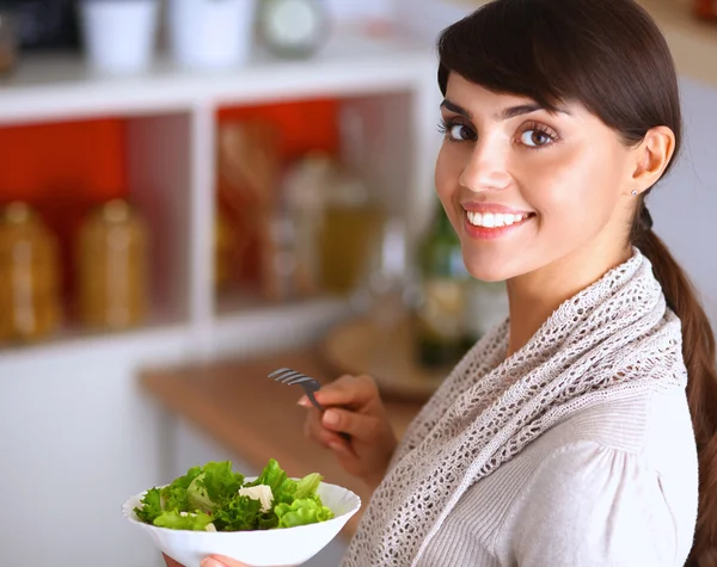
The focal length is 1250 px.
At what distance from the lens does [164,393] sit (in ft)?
7.45

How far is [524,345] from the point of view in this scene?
120 centimetres

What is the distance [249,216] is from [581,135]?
1.53 meters

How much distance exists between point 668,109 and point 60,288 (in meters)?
1.63

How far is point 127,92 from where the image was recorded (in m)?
2.16

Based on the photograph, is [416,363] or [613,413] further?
[416,363]

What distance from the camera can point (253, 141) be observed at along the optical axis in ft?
8.13

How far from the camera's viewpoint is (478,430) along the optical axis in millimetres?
1148

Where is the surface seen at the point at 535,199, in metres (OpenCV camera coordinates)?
(0.15, -0.07, 1.07)

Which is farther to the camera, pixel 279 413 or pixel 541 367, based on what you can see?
pixel 279 413

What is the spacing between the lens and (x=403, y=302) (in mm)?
2447

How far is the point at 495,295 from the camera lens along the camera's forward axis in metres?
2.22

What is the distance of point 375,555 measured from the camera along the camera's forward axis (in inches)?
47.3

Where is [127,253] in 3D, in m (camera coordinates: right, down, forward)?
(-0.43, -0.05, 2.29)

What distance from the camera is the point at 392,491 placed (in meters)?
1.23

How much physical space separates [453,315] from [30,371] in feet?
2.51

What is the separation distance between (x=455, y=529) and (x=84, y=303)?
1.38 metres

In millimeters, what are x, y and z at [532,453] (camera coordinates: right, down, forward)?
(149, 145, 1066)

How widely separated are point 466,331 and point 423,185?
1.27 ft

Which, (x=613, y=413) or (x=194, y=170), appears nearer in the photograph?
(x=613, y=413)

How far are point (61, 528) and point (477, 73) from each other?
157 cm
